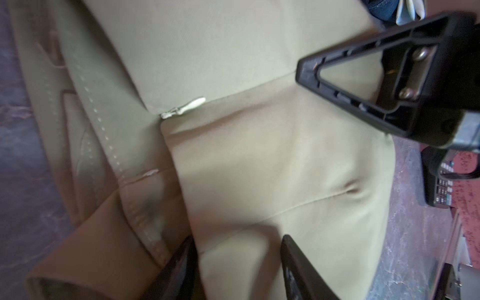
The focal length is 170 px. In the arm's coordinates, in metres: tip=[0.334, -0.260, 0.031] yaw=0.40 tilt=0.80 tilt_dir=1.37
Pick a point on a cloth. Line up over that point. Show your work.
Cloth: pixel (267, 165)
Going straight down, the gripper lands at: (236, 246)
Gap right in the picture ≈ 0.014 m
Gap up in the picture ≈ 0.042 m
Picture right, in the arm's axes = (cos(yaw), sin(yaw)) = (cos(0.40), sin(0.40)) = (0.921, 0.389)
Picture up, in the arm's axes = (-sin(yaw), cos(yaw)) = (-0.389, 0.921)
Move = gap right × picture right + gap up × picture up = 0.014 × (0.921, 0.389) + 0.042 × (-0.389, 0.921) = (-0.003, 0.044) m
Goal = tip + move = (0.334, -0.260) + (-0.003, 0.044) = (0.331, -0.216) m
Distance to move = √((-0.003)² + 0.044²) = 0.044 m
Lined up before moving (within 0.02 m)? 0.044 ≥ 0.02, so no
